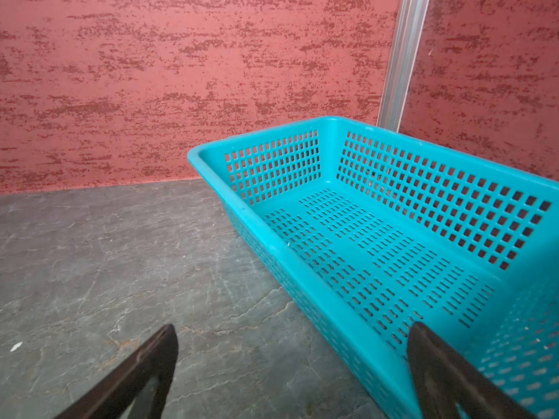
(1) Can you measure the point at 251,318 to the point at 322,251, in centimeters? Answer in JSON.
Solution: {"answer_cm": 11.1}
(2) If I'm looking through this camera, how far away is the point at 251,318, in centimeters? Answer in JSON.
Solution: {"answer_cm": 23.1}
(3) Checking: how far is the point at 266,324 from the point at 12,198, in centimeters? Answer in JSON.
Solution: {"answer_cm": 48.7}
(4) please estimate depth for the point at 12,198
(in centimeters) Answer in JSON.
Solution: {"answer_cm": 41.1}
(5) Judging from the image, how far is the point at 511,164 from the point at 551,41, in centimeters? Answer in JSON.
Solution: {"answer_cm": 11.5}
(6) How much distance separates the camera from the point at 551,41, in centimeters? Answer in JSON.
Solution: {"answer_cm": 21.6}
